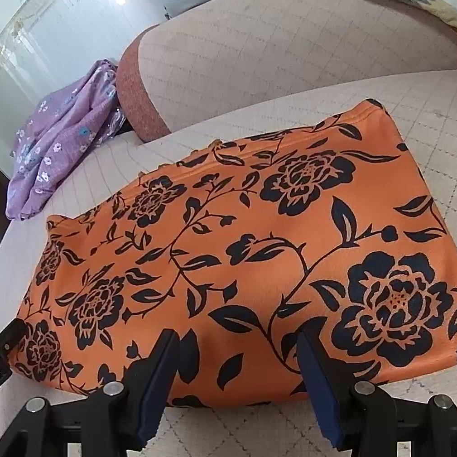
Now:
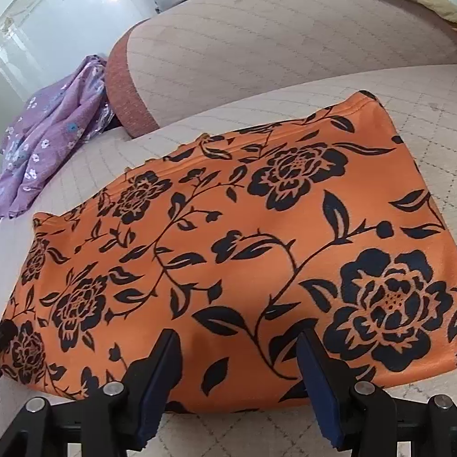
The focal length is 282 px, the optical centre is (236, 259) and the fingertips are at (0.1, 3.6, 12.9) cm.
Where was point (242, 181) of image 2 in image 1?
[255, 187]
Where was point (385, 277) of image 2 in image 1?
[389, 278]
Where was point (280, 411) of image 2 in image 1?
[290, 404]
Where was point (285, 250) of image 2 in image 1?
[296, 253]
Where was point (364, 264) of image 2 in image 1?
[370, 266]
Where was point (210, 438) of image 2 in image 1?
[224, 431]
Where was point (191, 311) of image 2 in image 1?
[208, 310]
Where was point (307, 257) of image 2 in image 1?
[317, 259]
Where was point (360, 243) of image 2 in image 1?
[367, 247]
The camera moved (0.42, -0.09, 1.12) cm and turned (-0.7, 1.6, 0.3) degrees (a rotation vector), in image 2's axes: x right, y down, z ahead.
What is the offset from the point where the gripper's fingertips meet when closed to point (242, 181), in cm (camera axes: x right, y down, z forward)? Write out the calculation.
Same point in image 1: (255, 187)
Lens distortion: small
Corrected for the turn = (255, 187) rotated by (0.7, -1.6, -0.3) degrees = (247, 183)
Disparity in x = 247 - 242 = 5 px, too small to triangulate
Depth ≈ 22.8 cm
Right of the camera ≈ 0.6 cm
Down from the camera ≈ -6.5 cm
From the fingertips = (right, down, depth) - fingertips = (0.6, -6.5, 22.8) - (0.1, 3.6, 12.9) = (0.5, -10.1, 9.9) cm
Is that point where the fingertips would close? no
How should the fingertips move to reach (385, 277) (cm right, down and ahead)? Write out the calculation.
Same point in image 1: (389, 278)
Lens distortion: too large to triangulate
Depth ≈ 14.0 cm
Right of the camera ≈ 8.2 cm
Down from the camera ≈ 1.0 cm
From the fingertips = (right, down, depth) - fingertips = (8.2, 1.0, 14.0) - (0.1, 3.6, 12.9) = (8.1, -2.6, 1.1) cm
Is that point where the fingertips would close? no
